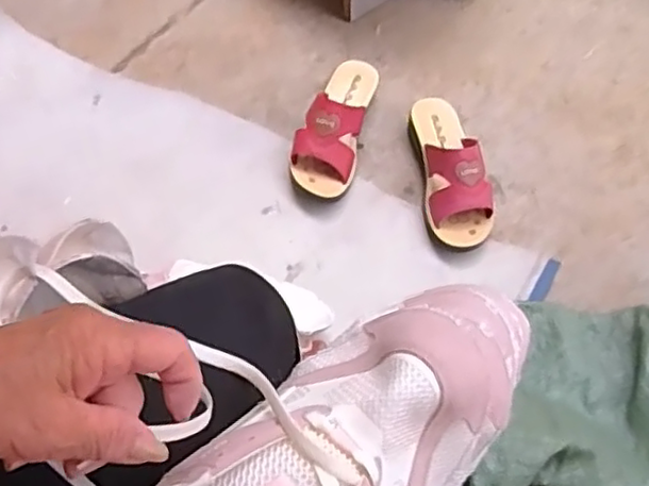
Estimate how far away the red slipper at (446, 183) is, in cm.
89.1
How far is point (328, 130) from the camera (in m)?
0.887
